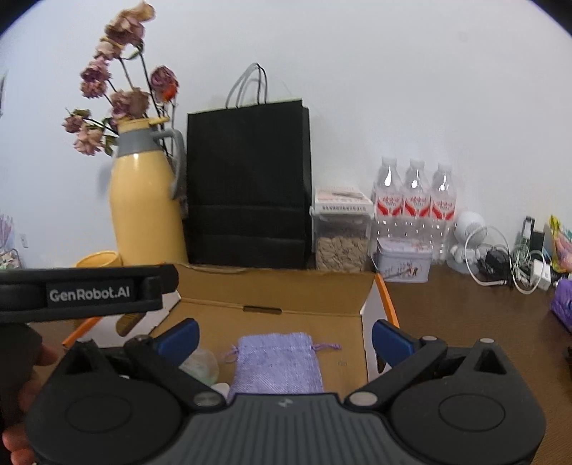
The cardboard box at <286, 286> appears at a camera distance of 37 centimeters.
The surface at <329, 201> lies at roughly 43 centimeters from the camera.
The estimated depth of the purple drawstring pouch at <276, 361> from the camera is 28 centimeters.
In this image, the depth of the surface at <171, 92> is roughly 35 centimeters.
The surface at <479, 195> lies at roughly 49 centimeters from the camera.
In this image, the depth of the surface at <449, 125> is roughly 45 centimeters.
